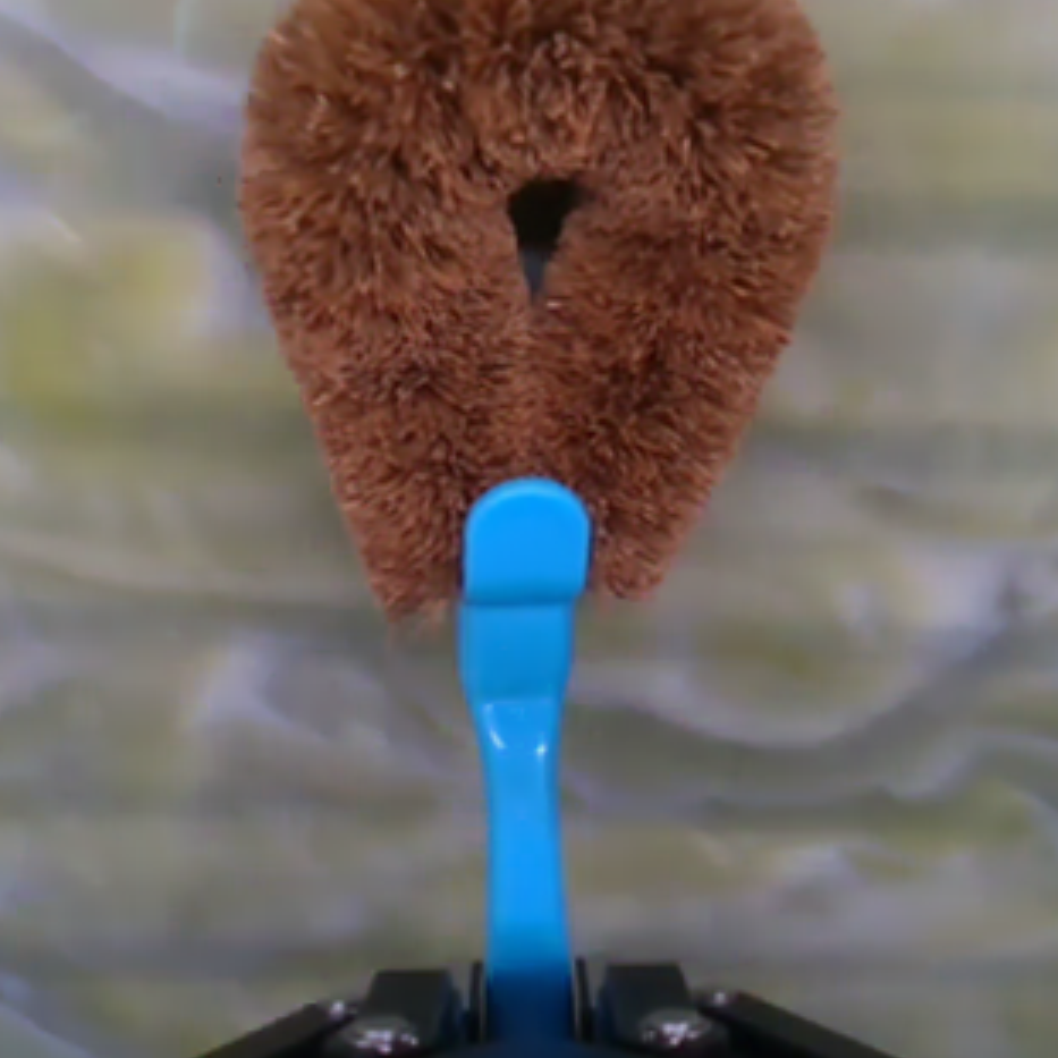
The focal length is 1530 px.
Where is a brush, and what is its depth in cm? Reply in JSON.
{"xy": [535, 161], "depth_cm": 18.3}
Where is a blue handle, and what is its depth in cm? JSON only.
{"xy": [529, 529], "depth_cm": 18.6}
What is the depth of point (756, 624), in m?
0.276
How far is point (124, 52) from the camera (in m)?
0.221
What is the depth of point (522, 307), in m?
0.190
